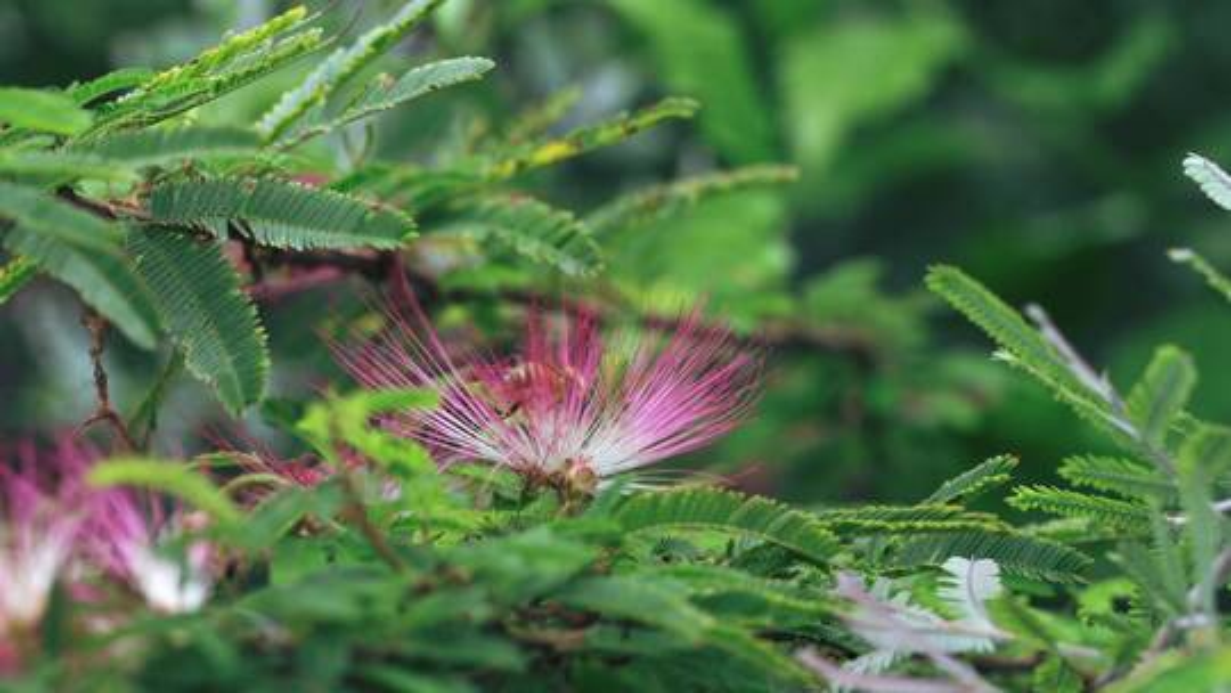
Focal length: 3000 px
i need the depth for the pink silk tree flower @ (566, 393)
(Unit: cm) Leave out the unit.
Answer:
34.2
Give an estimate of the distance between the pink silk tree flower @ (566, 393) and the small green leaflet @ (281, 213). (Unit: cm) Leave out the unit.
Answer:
3.8
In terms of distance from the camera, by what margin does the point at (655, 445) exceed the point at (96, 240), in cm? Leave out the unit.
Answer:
5.0
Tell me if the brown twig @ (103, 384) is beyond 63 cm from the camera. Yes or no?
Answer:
No
